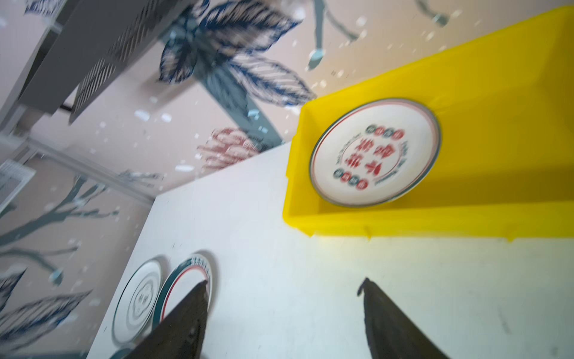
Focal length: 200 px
How far above or below the gripper's pointing line is the bright yellow plastic bin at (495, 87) in the wrist camera image? Answer in millimeters. Answer: up by 62
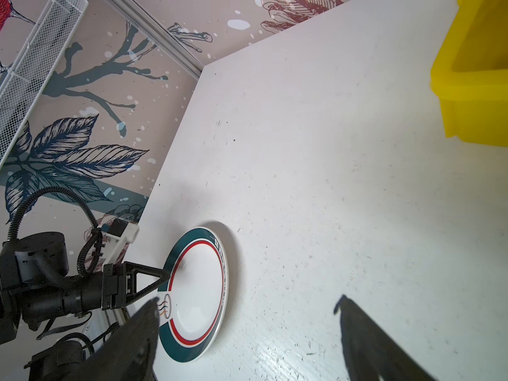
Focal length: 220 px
How far above or below the gripper's pointing line is the bright yellow plastic bin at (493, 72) in the wrist camera image? Answer in millimeters. Answer: up by 87
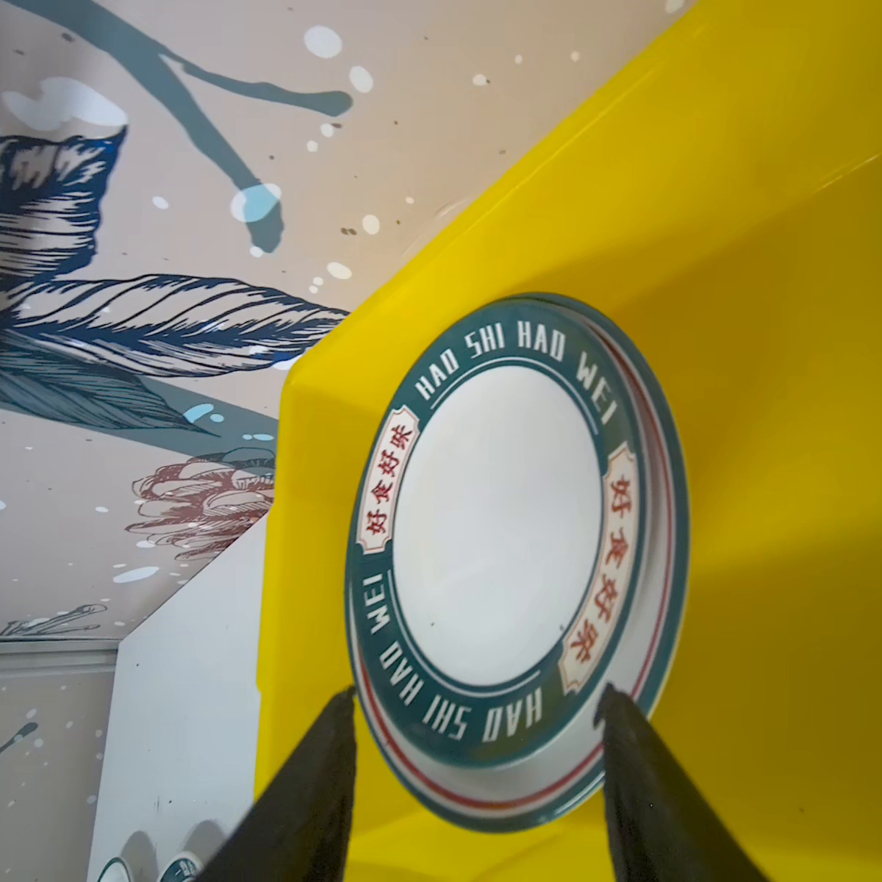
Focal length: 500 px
How far above or below the gripper's pointing line is the yellow bin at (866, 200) in the wrist camera image? Answer in millimeters. Answer: up by 77
